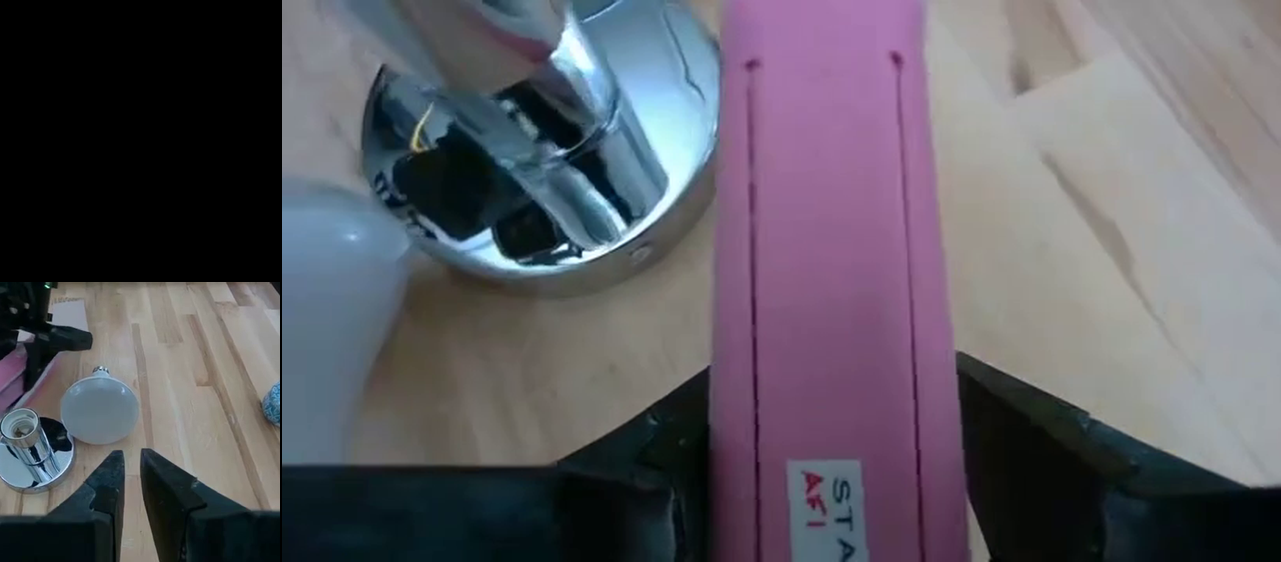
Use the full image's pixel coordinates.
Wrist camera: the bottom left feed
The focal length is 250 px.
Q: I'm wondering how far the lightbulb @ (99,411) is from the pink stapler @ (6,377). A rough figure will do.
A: ~12 cm
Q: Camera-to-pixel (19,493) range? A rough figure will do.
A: ~27 cm
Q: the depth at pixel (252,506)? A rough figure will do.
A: ~29 cm
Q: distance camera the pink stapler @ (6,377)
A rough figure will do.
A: ~29 cm
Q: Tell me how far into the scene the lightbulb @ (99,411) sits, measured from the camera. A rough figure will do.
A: ~30 cm
